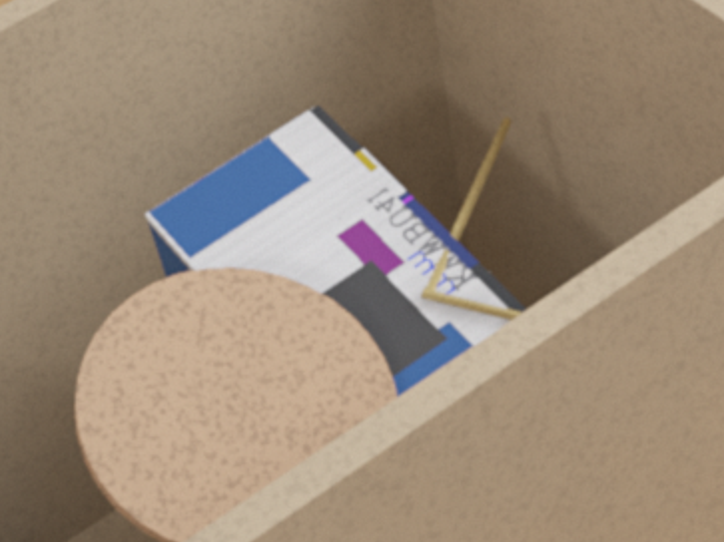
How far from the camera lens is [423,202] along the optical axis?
2.190 ft

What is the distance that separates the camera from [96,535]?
0.654m

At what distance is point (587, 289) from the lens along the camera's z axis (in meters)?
0.414

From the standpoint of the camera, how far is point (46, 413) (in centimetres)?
60.9

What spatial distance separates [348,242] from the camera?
518mm

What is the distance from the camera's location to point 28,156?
0.540 meters
